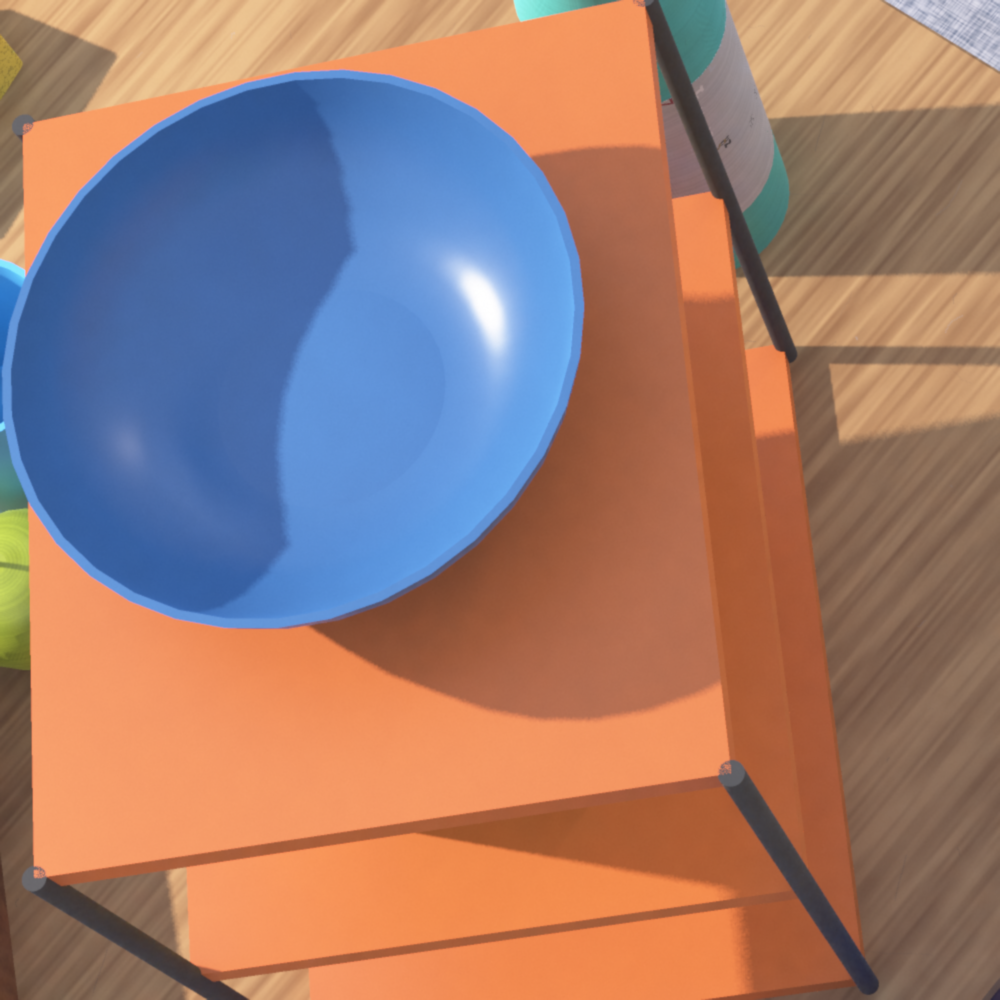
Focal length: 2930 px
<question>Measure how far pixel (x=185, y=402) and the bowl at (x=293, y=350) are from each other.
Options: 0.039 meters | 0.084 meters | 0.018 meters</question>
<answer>0.039 meters</answer>
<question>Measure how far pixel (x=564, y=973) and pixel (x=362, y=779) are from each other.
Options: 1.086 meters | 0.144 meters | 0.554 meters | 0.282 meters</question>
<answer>0.282 meters</answer>
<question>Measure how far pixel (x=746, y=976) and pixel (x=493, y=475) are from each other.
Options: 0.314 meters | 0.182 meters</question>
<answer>0.314 meters</answer>
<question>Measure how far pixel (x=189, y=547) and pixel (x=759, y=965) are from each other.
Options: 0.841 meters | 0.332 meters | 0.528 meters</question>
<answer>0.332 meters</answer>
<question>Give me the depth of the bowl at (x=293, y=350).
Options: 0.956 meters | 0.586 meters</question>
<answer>0.956 meters</answer>
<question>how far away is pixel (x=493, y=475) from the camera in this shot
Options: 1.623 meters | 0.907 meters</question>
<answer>0.907 meters</answer>
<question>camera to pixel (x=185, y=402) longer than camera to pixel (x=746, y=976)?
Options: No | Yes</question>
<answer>No</answer>
